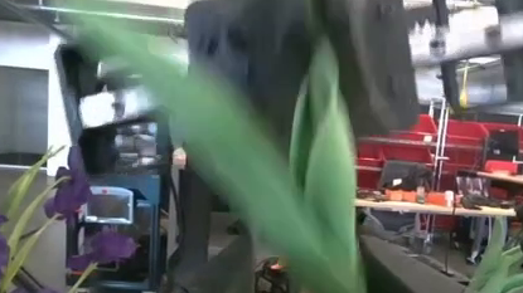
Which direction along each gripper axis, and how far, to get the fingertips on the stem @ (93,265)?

left: 12.8 cm, down: 9.1 cm and forward: 13.7 cm

